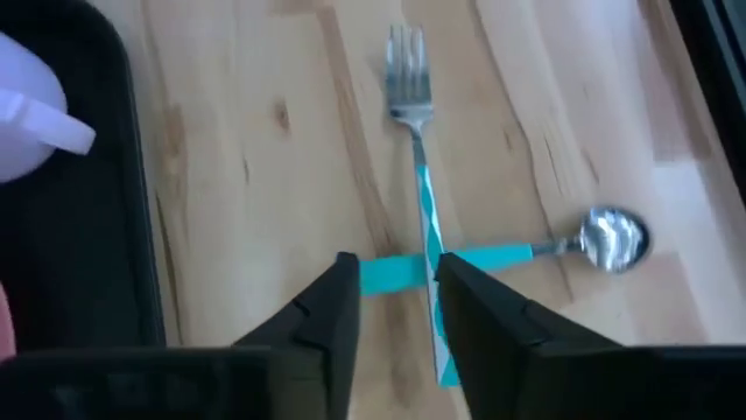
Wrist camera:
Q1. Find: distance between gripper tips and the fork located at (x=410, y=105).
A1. My estimate: 15.4 centimeters.

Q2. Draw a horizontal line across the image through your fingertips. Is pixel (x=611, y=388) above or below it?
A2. Pixel (x=611, y=388) appears below the fingertips in the image.

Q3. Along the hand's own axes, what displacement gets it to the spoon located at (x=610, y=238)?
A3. Go 13.3 centimeters to the right, 4.1 centimeters down and 11.1 centimeters forward.

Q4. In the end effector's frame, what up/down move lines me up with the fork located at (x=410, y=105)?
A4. The gripper's vertical error to the fork located at (x=410, y=105), expressed in its own frame, is 3.3 centimeters up.

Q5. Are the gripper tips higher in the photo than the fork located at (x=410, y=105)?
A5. No.

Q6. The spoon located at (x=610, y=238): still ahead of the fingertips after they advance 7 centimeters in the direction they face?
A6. yes

